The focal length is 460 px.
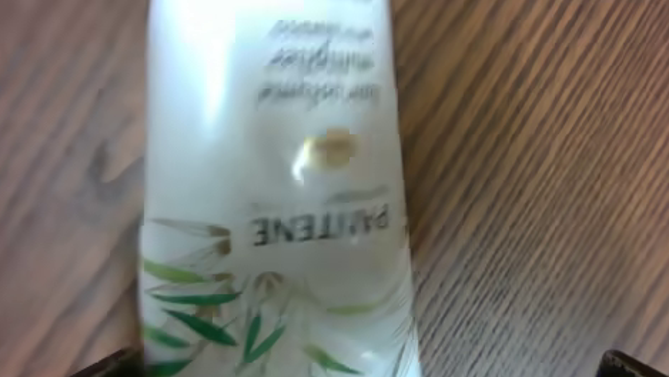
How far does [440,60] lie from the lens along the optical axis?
134 millimetres

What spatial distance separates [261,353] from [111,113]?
0.242 feet

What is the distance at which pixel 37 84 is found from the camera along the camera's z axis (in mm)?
125

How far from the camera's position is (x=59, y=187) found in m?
0.126

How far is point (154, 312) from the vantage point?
9.8 cm

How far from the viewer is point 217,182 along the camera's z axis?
0.098 metres

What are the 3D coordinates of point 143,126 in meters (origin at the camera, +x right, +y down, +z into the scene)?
(-0.050, -0.016, 0.125)

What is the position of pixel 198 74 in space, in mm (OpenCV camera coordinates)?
(-28, -23, 99)

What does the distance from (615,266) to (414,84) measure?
0.290 ft

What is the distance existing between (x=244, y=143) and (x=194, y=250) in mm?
24

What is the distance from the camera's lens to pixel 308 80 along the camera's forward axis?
103mm

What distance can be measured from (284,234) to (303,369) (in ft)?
0.101

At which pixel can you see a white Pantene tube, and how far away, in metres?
(273, 209), 0.099 metres

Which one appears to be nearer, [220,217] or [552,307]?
[220,217]

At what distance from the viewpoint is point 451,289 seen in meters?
0.139

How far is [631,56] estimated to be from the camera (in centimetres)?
14.0

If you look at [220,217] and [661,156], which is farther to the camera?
[661,156]

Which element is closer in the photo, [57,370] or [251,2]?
[251,2]
